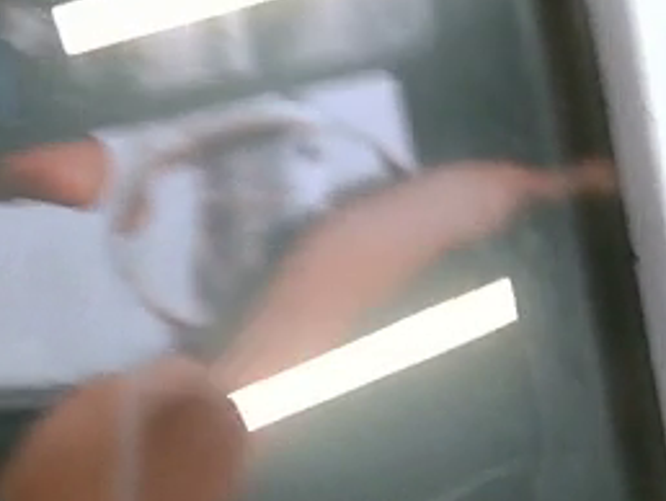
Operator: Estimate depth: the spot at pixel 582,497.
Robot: About 23.2 centimeters.
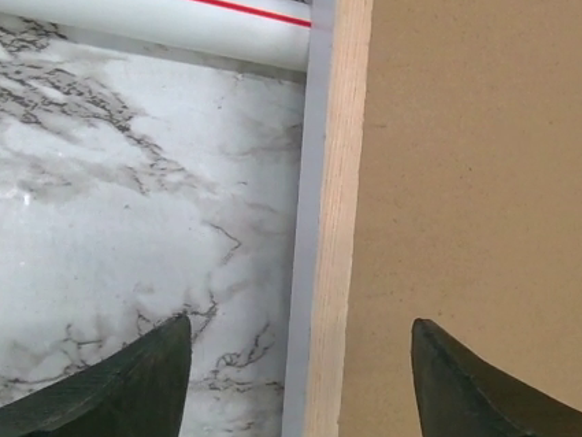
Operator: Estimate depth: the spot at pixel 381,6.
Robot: About 20.5 centimeters.
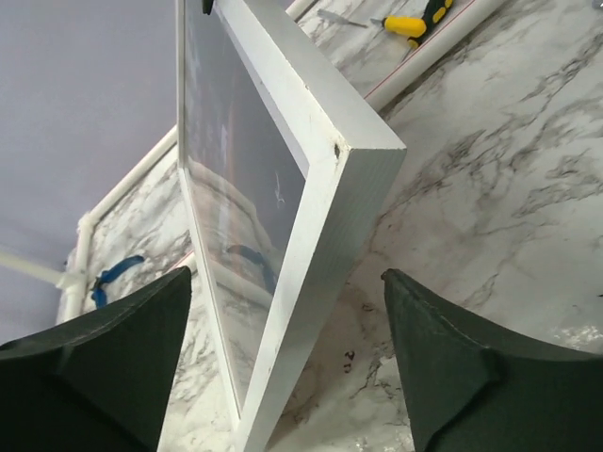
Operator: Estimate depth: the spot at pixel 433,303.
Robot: About 10.4 centimeters.
